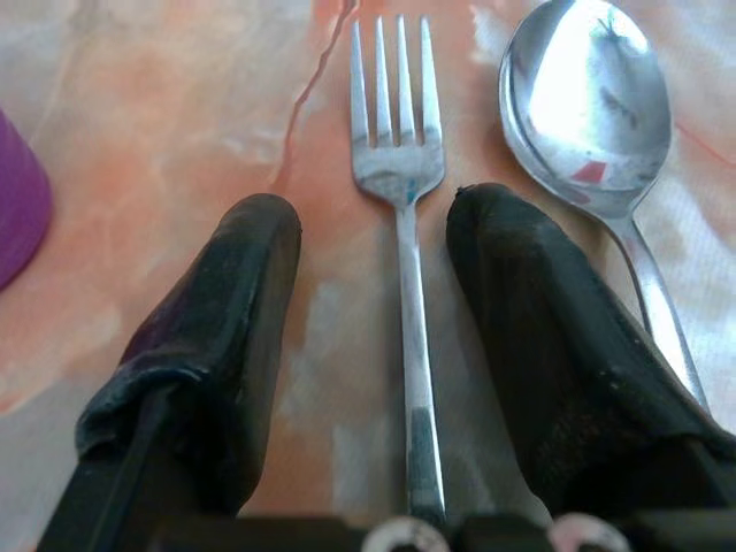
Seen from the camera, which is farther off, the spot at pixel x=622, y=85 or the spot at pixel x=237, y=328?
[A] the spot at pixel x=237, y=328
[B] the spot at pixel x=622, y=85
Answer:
[B] the spot at pixel x=622, y=85
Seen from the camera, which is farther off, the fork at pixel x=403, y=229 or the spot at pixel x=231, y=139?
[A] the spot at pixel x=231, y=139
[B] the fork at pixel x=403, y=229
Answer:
[A] the spot at pixel x=231, y=139
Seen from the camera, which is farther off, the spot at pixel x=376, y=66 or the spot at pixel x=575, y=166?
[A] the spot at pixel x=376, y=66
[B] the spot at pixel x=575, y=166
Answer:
[A] the spot at pixel x=376, y=66
